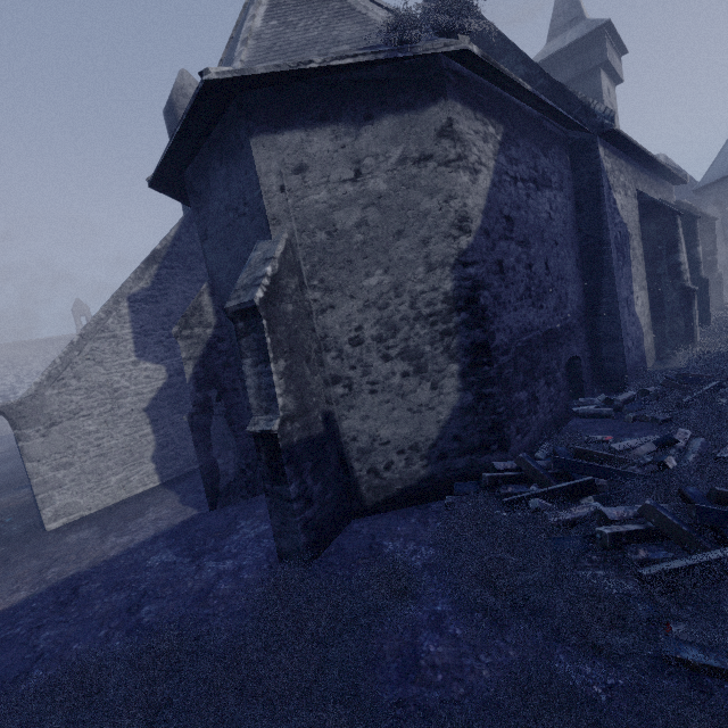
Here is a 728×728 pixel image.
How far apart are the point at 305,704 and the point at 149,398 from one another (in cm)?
977

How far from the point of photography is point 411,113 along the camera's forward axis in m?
5.89

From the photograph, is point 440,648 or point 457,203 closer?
point 440,648

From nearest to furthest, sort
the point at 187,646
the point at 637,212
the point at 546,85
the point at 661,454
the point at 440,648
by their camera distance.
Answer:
1. the point at 440,648
2. the point at 187,646
3. the point at 661,454
4. the point at 546,85
5. the point at 637,212

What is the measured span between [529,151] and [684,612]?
27.6 ft

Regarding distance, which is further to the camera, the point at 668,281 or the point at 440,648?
the point at 668,281

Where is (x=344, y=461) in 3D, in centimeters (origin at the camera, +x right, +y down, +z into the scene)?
(-35, 173, 647)

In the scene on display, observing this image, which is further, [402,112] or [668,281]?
[668,281]

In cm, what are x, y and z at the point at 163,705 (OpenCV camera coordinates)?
(-198, 336, 358)

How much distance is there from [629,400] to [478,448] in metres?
4.99

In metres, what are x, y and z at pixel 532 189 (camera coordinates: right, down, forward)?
(3.72, -3.84, 8.02)

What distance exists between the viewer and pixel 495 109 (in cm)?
701

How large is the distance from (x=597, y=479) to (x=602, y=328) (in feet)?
20.4

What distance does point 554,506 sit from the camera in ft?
17.0

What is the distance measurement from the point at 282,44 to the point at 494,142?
406 centimetres

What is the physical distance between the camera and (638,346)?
11.2m

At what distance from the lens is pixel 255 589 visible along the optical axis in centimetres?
526

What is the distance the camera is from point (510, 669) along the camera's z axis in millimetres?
3277

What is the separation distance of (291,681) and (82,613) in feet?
14.0

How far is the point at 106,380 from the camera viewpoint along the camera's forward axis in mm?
10039

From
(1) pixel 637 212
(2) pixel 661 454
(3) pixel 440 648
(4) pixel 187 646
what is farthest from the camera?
(1) pixel 637 212

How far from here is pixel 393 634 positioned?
4.05m

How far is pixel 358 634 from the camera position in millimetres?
3750
